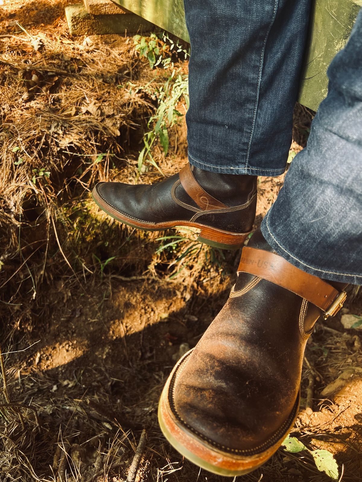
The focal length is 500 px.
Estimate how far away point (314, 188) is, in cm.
57.6
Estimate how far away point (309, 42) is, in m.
0.671
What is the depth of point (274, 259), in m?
0.630
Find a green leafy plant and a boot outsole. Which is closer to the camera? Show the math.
Green leafy plant: at (161, 92), depth ≈ 106.4 cm
Boot outsole: at (203, 236), depth ≈ 87.1 cm
Compare the depths: 87.1 < 106.4
Closer to the camera: boot outsole
